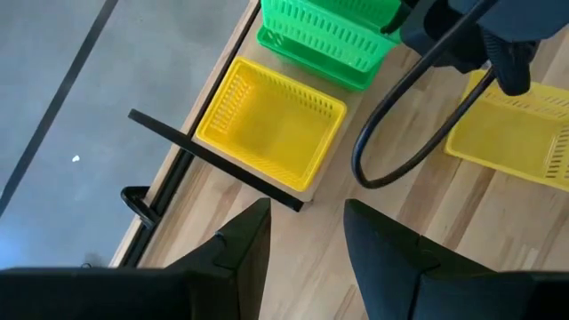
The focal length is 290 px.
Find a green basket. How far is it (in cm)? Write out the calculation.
Location: (305, 57)
Opposite edges: (260, 44), (373, 78)
Span in pixels = sqrt((373 - 260)^2 + (78 - 44)^2) = 118 px
True span ≈ 17.0 cm
Depth = focal length * true span / span in pixels = 290 * 17.0 / 118 = 41.8 cm
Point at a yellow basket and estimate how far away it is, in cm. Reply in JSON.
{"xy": [271, 121], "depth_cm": 42.5}
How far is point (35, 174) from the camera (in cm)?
155.9
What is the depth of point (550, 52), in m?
0.40
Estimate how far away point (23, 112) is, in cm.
161.9
